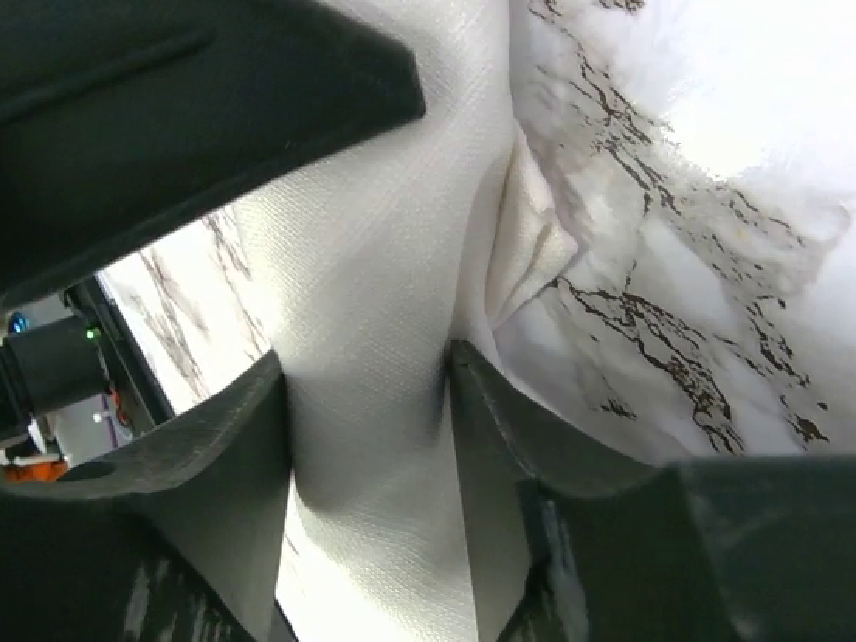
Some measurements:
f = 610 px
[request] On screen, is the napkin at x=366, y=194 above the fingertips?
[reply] Yes.
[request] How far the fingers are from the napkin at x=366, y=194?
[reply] 0.051 m.
